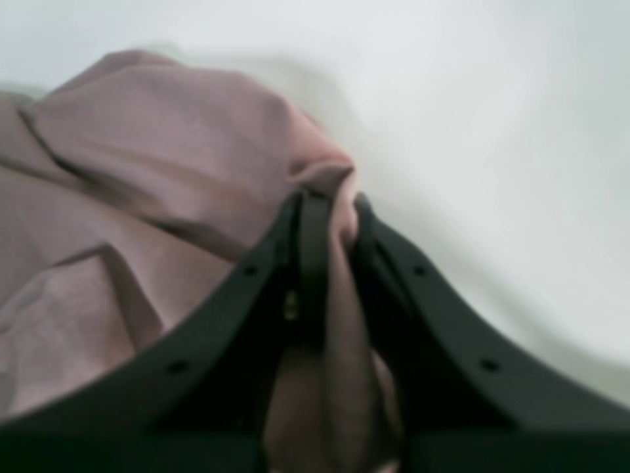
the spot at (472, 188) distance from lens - 10.7 cm.
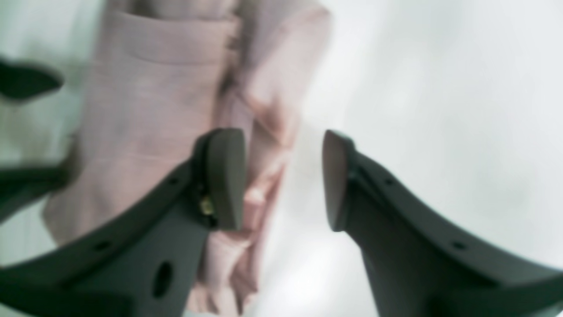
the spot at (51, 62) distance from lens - 28.4 cm.
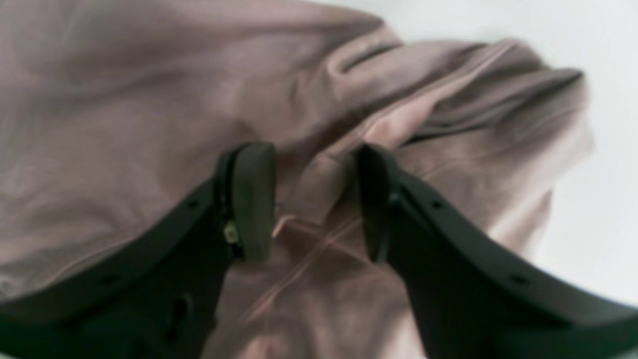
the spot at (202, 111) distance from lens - 12.7 cm.
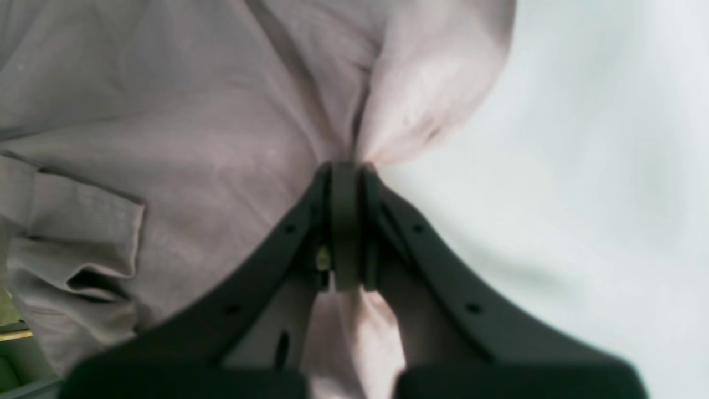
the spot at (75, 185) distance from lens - 19.4 cm.
